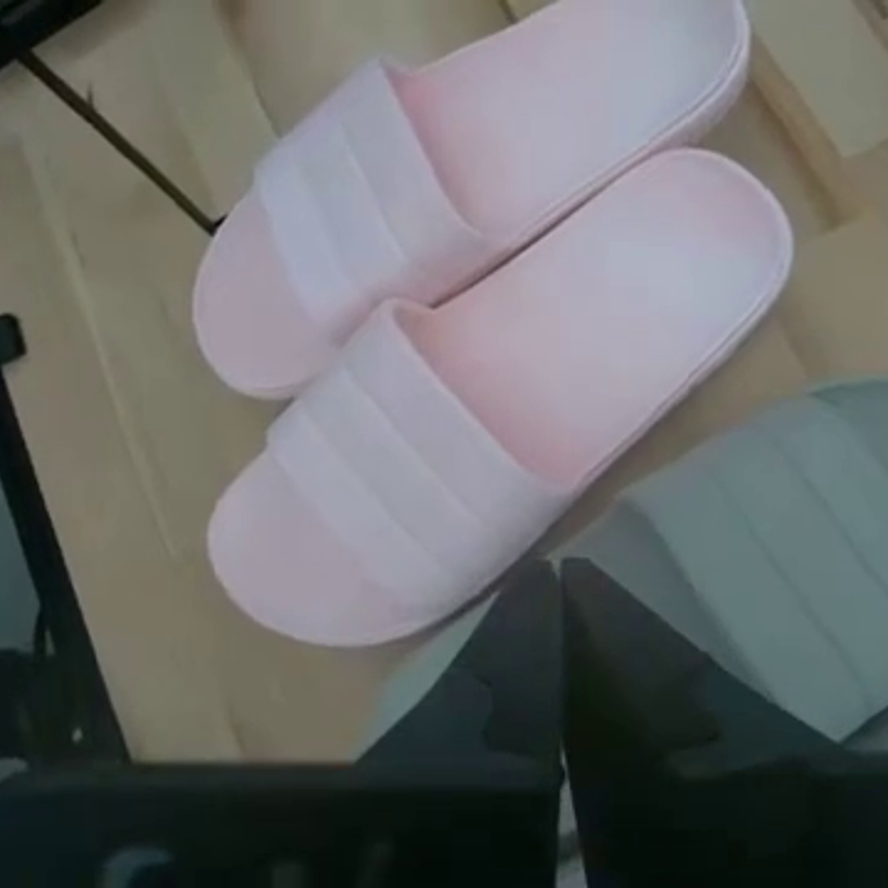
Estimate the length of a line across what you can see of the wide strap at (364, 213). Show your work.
Physical size ≈ 8.4 cm
Opposite edges: (315, 111), (405, 298)
Size in pixels = √((405 - 315)² + (298 - 111)²) = 208 px
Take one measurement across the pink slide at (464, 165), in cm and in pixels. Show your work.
Physical size ≈ 8.7 cm
Opposite edges: (400, 66), (518, 248)
Size in pixels = √((518 - 400)² + (248 - 66)²) = 217 px
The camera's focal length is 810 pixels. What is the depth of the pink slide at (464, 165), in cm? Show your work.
Distance = focal length · physical size / size in pixels = 810 · 8.7 / 217 = 32.5 cm
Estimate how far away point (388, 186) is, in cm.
29.2
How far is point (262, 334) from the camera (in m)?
0.327
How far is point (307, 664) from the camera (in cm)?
38.1
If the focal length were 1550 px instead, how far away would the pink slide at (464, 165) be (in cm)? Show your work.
Distance = focal length · physical size / size in pixels = 1550 · 8.7 / 217 = 62.1 cm
